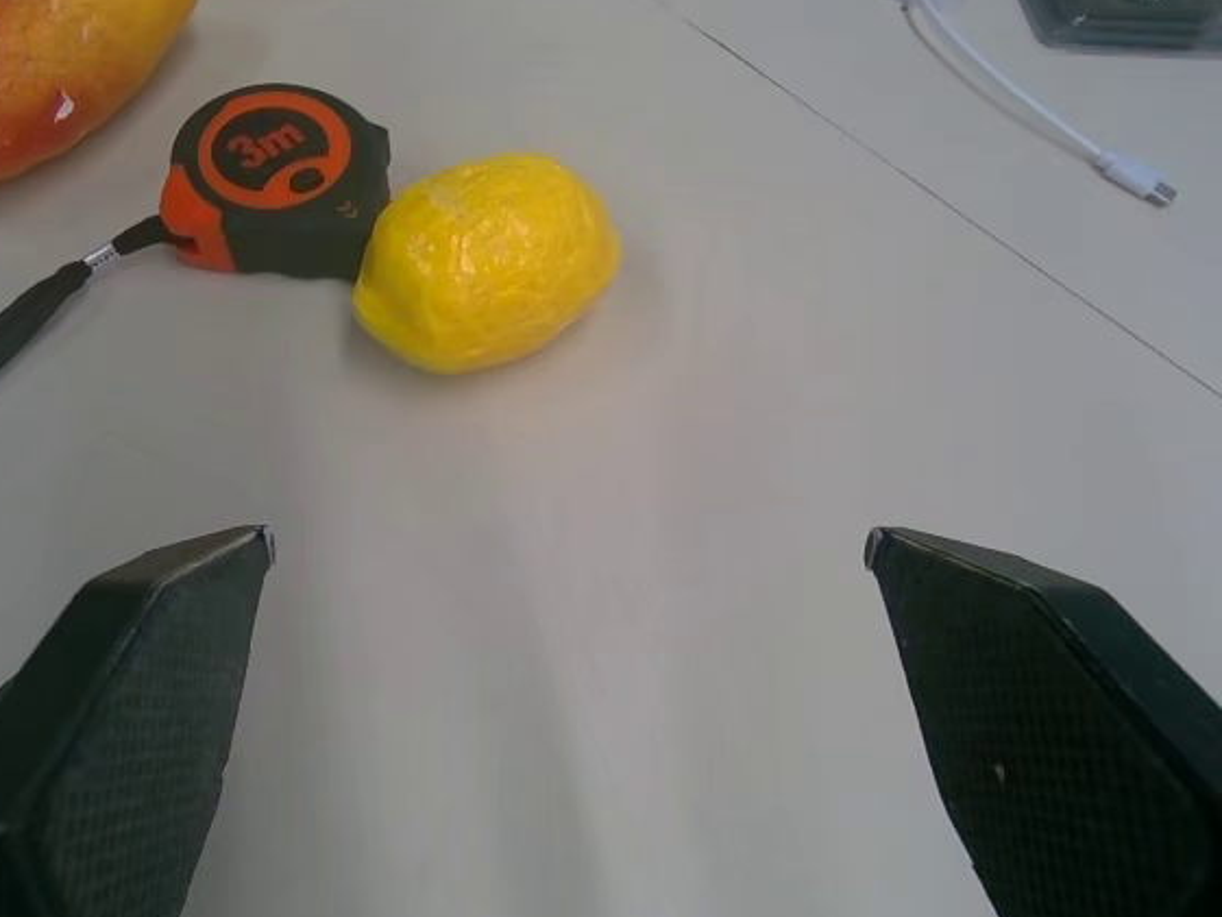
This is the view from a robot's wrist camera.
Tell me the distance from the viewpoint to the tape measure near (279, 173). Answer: 24.9 centimeters
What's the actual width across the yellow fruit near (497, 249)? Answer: 5.3 centimeters
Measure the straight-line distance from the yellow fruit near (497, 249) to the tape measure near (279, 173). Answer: 7.6 centimeters
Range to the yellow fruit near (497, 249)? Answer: 22.1 centimeters
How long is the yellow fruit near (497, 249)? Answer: 7.4 centimeters
